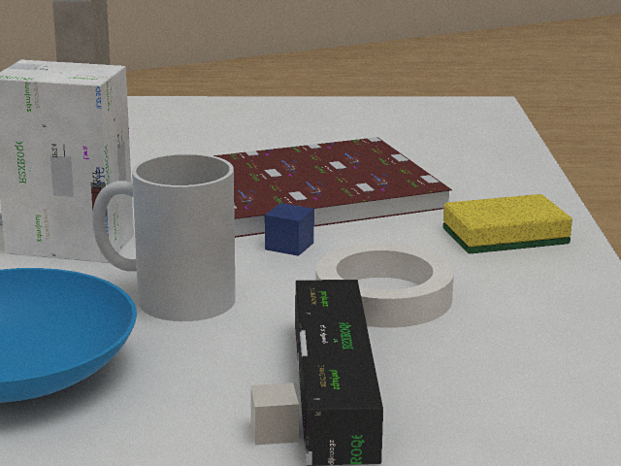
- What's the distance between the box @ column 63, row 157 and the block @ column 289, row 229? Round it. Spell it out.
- Eight inches
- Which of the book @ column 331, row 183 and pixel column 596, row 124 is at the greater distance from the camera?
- Pixel column 596, row 124
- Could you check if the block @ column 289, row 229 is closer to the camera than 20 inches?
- No
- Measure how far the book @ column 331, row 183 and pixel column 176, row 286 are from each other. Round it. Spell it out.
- Eleven inches
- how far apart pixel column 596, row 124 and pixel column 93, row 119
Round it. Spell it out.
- One hundred twenty-four inches
